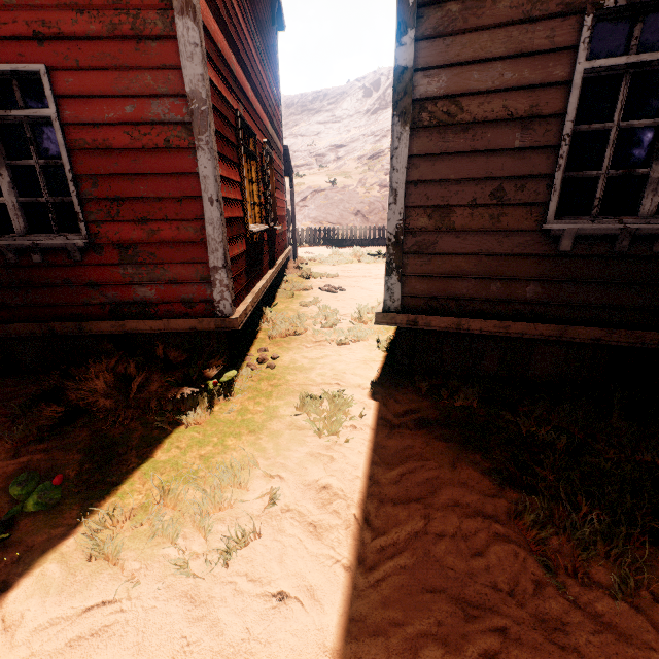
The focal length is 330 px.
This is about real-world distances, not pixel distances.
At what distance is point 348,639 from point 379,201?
23.5 metres

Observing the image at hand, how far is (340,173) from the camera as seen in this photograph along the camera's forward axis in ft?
88.7

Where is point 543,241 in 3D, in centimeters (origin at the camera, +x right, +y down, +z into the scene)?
(186, -77, 287)

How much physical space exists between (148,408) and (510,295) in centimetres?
348

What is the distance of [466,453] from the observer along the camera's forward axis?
252 centimetres

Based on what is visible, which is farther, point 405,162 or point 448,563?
point 405,162

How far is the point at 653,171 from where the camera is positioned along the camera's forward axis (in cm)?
253

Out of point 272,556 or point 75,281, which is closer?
point 272,556

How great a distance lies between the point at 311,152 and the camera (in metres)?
38.1

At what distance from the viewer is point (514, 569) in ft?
5.63

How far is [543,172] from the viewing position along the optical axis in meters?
2.70

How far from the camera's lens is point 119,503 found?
2.16 metres

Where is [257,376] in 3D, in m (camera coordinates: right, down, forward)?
(-0.83, 0.54, 3.80)

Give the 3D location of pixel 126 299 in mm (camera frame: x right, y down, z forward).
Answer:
(-2219, -331, 3596)

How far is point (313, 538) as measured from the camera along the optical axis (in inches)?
75.1

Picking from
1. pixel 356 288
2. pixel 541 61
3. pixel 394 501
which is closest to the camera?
pixel 394 501

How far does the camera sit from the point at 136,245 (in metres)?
3.43

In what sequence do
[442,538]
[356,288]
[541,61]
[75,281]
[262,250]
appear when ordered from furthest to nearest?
[356,288] > [262,250] > [75,281] > [541,61] > [442,538]

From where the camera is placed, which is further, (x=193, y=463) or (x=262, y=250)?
(x=262, y=250)

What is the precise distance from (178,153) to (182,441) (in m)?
2.66

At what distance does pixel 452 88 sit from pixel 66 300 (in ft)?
14.1

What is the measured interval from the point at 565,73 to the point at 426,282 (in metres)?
1.85

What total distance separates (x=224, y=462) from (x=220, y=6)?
15.6ft
